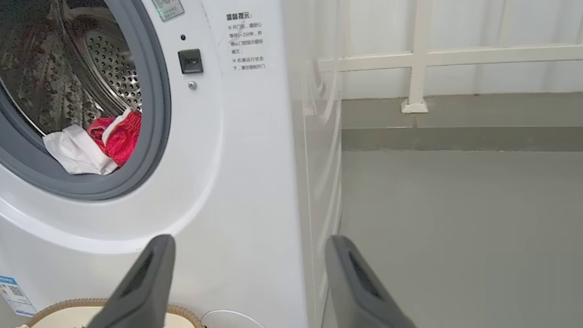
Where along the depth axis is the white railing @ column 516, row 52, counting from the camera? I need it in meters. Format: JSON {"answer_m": 1.268}
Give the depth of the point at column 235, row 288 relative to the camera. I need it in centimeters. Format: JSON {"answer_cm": 50.3}
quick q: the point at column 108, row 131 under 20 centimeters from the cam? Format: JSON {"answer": false}
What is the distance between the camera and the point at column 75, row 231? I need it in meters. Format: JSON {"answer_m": 0.541}
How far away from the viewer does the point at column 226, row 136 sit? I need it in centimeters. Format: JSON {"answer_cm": 39.5}
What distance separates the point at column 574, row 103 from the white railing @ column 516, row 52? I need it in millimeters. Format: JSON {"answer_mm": 250}
